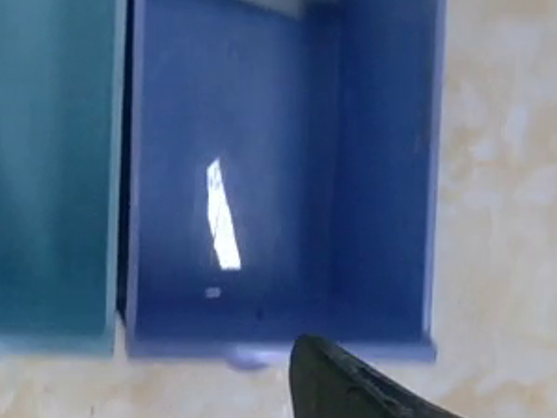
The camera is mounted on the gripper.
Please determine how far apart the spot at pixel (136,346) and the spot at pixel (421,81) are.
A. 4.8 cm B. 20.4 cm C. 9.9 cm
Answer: C
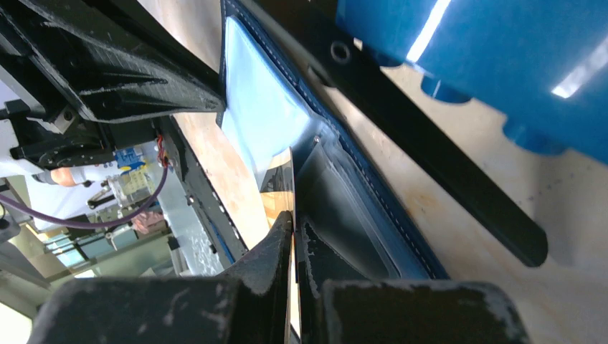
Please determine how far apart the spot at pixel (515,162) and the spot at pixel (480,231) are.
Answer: 2.4 cm
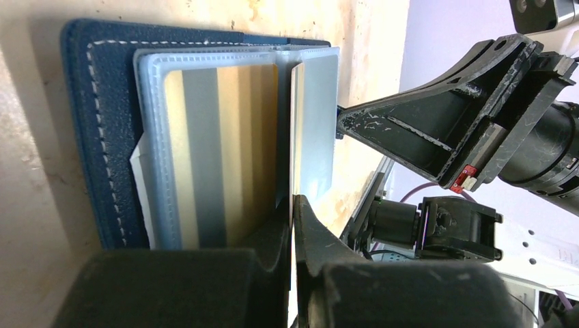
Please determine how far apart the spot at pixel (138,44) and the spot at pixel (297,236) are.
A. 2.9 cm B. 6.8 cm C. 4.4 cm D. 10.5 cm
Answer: B
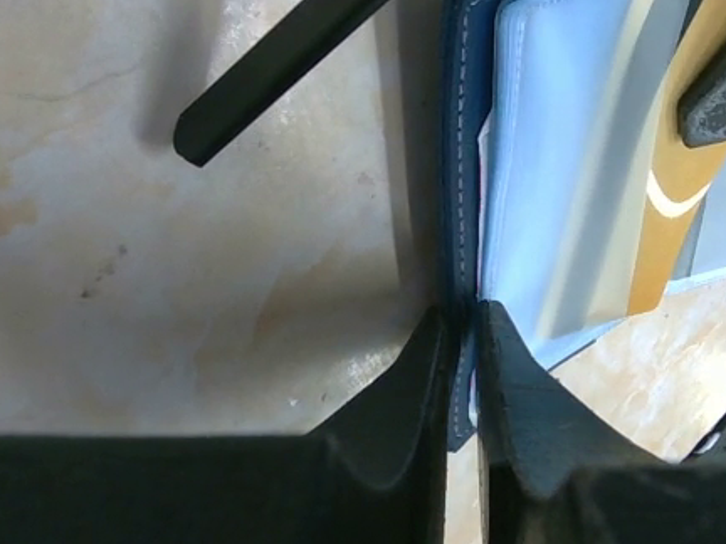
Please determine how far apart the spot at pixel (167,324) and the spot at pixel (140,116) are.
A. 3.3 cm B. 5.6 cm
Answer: A
